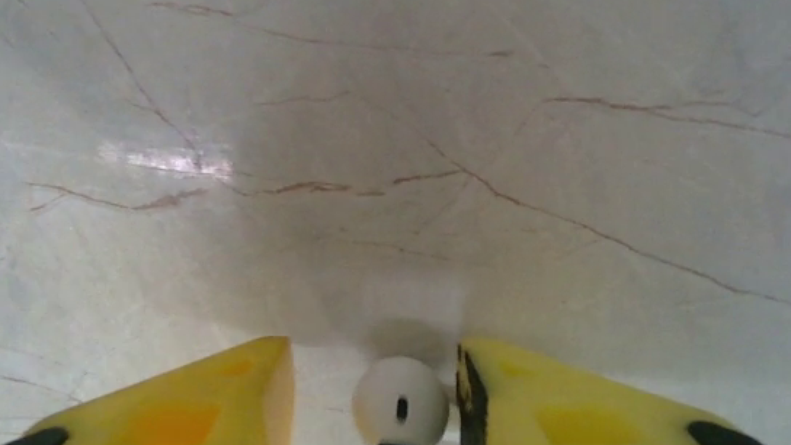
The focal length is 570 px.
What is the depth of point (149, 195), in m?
0.089
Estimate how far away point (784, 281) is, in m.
0.082
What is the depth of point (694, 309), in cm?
8.6
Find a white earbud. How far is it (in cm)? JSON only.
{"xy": [399, 397], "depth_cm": 8.8}
